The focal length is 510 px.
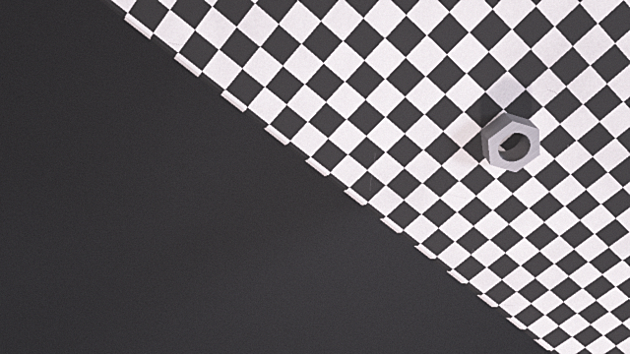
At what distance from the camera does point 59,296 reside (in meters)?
1.239

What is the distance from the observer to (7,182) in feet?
3.594

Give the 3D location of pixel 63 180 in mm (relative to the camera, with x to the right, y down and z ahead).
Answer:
(-543, 7, 1093)

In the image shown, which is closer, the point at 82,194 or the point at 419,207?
the point at 419,207

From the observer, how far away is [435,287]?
1222mm

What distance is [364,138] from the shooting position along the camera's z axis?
0.674 ft

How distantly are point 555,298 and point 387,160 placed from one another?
0.112 meters

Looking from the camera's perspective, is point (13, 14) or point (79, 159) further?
point (79, 159)

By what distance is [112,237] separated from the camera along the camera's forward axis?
1160mm

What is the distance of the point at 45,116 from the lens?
3.366ft

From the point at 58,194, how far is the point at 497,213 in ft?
3.591

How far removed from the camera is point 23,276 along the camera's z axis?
1212 millimetres

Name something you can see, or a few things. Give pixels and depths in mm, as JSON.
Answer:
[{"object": "nut", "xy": [517, 152], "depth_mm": 203}]

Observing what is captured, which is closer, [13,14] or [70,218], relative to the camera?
[13,14]

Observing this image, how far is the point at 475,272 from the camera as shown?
0.775 ft

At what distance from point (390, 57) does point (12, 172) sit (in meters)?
1.122

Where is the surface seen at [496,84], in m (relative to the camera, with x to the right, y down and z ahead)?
(0.070, -0.036, 0.195)

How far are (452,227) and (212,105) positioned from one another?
849 mm
